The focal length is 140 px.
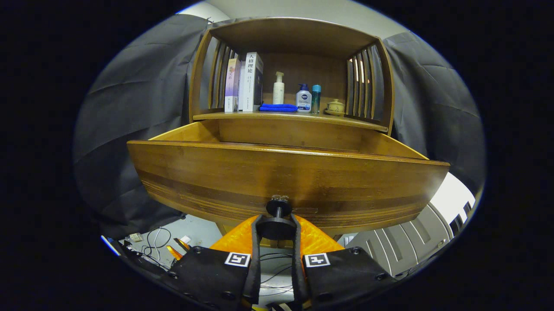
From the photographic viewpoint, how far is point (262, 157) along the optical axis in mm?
126

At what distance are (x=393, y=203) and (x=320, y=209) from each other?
0.116 m

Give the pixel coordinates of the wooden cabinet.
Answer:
[294, 39]

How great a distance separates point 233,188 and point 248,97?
38.6 cm

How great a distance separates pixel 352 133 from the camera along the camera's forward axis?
40.7 cm

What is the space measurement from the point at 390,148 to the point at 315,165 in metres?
0.256

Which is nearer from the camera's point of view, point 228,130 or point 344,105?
point 228,130

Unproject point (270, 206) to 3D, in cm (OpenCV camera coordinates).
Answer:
(-1.1, 5.4, 14.0)

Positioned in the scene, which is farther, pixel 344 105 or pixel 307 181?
pixel 344 105

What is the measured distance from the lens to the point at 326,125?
40.6 centimetres

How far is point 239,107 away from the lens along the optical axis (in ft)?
1.521

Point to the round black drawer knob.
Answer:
(278, 207)

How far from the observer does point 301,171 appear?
0.131 metres

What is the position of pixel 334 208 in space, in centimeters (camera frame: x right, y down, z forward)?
(6.3, 6.3, 14.9)

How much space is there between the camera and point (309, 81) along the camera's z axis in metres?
0.546

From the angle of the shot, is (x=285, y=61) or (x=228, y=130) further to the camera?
(x=285, y=61)

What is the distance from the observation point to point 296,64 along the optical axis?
51.0cm

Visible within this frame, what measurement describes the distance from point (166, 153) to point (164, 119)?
0.786m

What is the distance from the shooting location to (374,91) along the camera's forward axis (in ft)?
1.074
